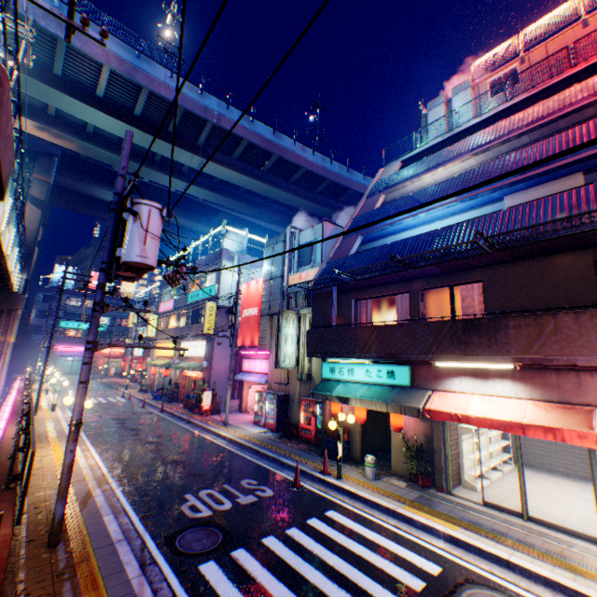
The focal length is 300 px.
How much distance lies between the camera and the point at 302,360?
17.6 m

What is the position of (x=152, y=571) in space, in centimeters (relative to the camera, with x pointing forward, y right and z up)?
(589, -288, -538)

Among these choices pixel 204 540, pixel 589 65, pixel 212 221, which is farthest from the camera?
pixel 212 221

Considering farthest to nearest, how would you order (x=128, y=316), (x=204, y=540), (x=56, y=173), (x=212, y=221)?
(x=128, y=316) → (x=212, y=221) → (x=56, y=173) → (x=204, y=540)

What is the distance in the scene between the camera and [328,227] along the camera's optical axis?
726 inches

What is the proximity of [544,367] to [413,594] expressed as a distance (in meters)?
6.26

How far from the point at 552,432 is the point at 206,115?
3082cm

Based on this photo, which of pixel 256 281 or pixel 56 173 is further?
pixel 56 173

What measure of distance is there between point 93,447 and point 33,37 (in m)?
19.8

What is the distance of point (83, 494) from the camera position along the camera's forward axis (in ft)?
27.9

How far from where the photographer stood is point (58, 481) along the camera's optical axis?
927 cm

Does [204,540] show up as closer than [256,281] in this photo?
Yes

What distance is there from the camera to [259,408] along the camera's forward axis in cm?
1877

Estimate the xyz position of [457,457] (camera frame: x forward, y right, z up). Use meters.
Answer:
(10.48, 5.58, -5.58)

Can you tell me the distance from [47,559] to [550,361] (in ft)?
37.8

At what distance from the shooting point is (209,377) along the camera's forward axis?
2244 cm

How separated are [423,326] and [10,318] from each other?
1453 inches

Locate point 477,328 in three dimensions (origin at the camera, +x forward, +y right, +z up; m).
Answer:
(8.38, 5.02, -0.85)

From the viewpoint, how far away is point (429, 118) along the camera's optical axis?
18281 mm

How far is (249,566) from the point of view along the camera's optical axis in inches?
243

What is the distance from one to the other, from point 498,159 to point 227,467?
16.0 m

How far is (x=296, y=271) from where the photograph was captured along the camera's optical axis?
63.4 ft

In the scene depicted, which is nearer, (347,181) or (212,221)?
(347,181)
